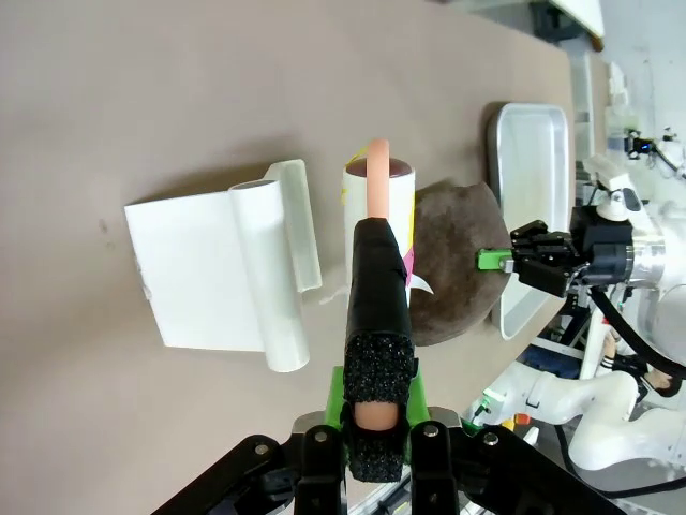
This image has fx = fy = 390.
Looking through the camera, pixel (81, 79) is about 18.4 cm away.
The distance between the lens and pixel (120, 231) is 22.4 cm.
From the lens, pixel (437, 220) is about 40.4 cm away.
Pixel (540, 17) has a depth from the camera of 247.1 cm.
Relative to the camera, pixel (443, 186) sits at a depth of 42.9 cm.
